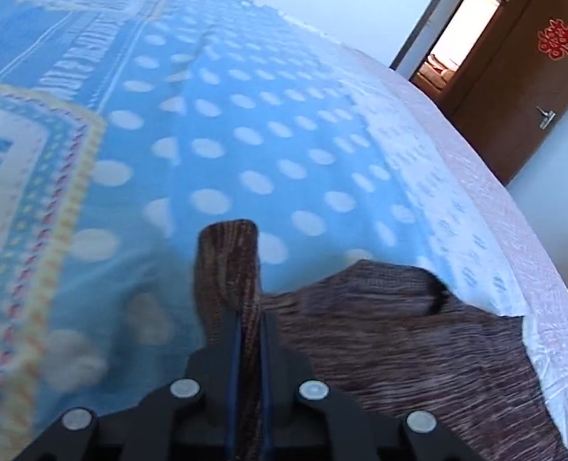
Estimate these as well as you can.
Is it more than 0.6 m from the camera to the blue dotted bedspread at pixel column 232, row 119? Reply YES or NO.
NO
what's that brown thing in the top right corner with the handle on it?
a brown door
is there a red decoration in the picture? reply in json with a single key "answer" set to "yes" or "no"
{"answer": "yes"}
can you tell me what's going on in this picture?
a dark gripper is over a bed with a blue and white polka dot cover, with a dark brown striped piece of fabric lying in front of it and an open door in the background.
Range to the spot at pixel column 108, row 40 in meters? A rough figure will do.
0.36
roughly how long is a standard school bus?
a full-size school bus is usually around 35 to 40 feet long, or about 11 to 12 meters.
